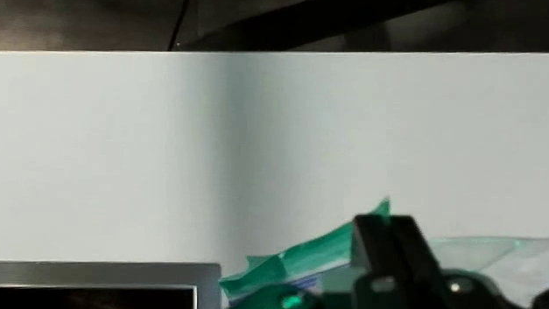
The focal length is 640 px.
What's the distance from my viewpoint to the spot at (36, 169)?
Close to 45.9 centimetres.
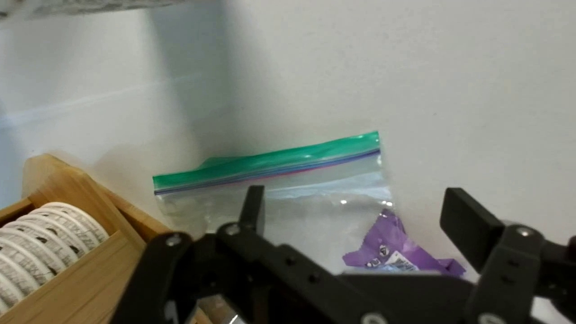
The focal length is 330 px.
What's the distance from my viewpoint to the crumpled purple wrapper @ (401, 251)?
Close to 20.5 centimetres.
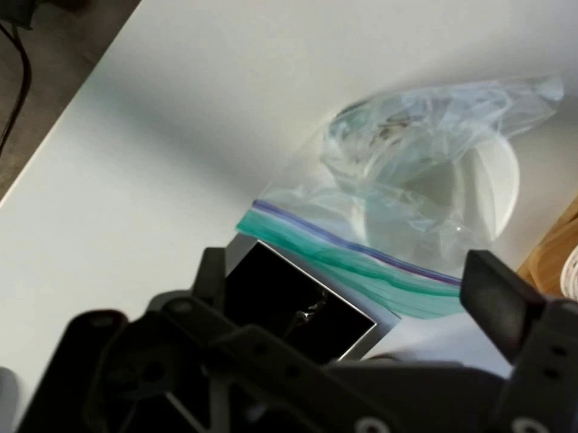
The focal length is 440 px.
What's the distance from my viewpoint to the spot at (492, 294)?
Close to 14.4 centimetres.
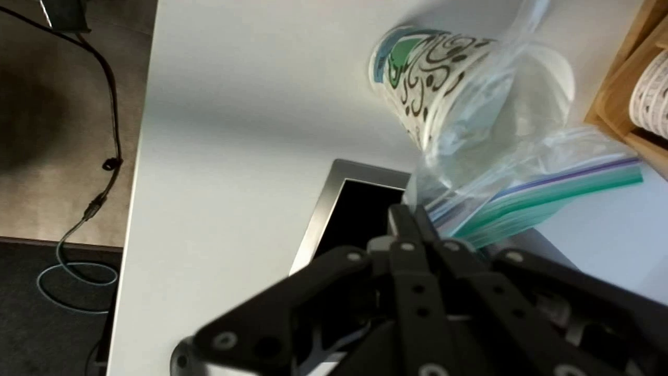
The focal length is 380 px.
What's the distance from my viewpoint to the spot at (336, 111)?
Close to 31.2 centimetres.
